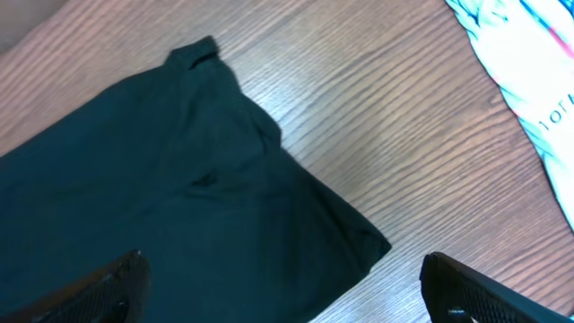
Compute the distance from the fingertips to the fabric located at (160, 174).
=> 28.3cm
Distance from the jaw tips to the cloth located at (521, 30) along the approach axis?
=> 25.6cm
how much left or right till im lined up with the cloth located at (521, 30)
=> 24.3cm right
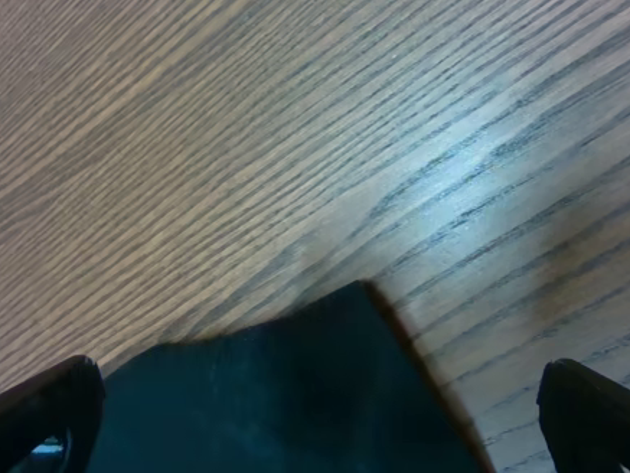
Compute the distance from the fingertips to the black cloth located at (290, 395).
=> 8.1cm
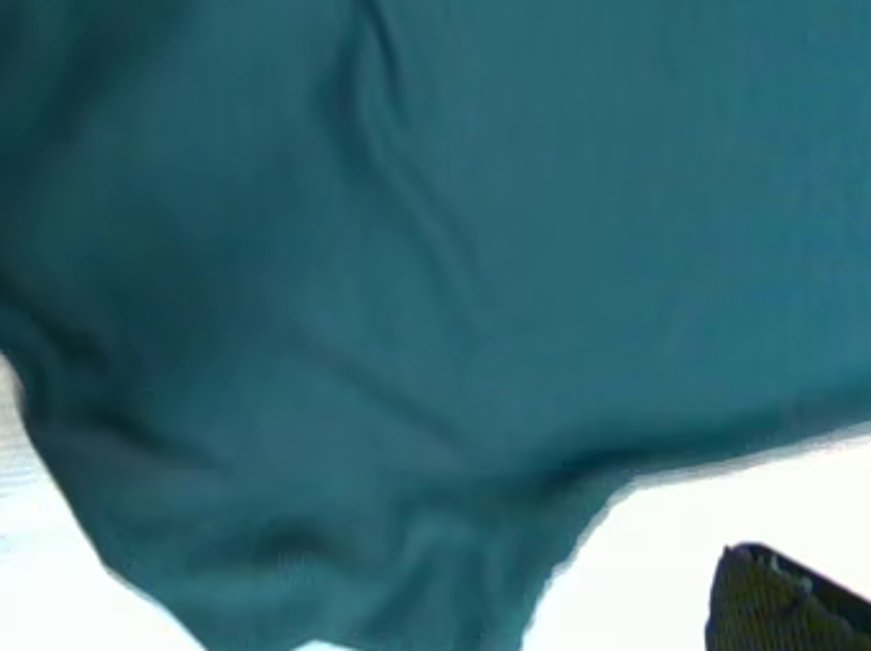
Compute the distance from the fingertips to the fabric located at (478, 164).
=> 23.2cm
